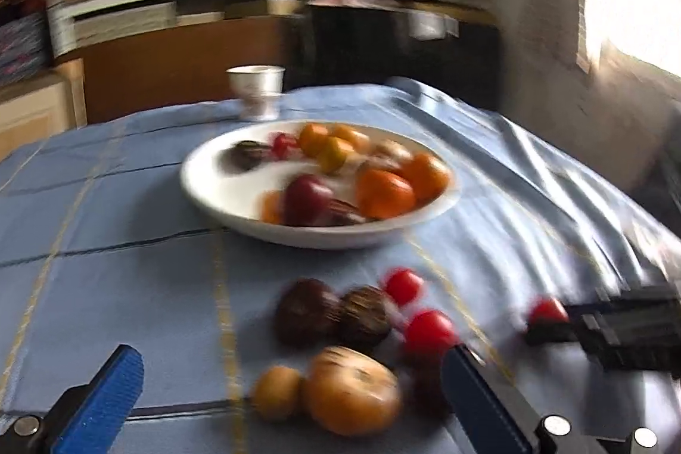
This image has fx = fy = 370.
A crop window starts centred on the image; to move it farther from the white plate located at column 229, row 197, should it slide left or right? right
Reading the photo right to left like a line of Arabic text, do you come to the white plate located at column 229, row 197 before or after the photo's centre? after
